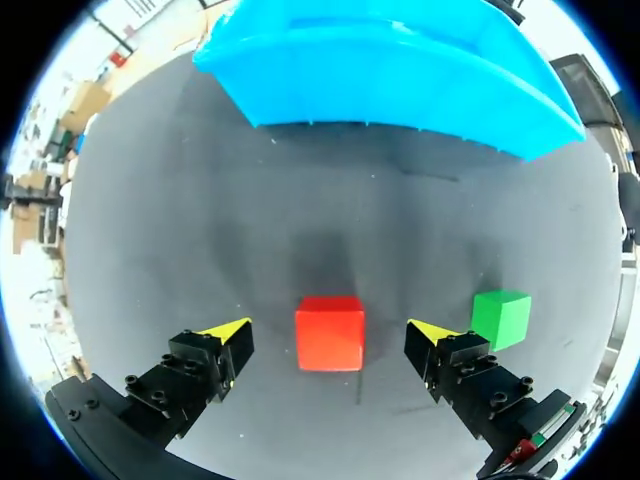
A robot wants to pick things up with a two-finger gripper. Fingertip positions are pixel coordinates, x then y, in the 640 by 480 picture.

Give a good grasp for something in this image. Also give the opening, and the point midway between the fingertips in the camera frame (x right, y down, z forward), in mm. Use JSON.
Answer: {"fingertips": [[283, 324], [380, 323]], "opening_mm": 52, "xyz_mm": [1, 43, 106]}

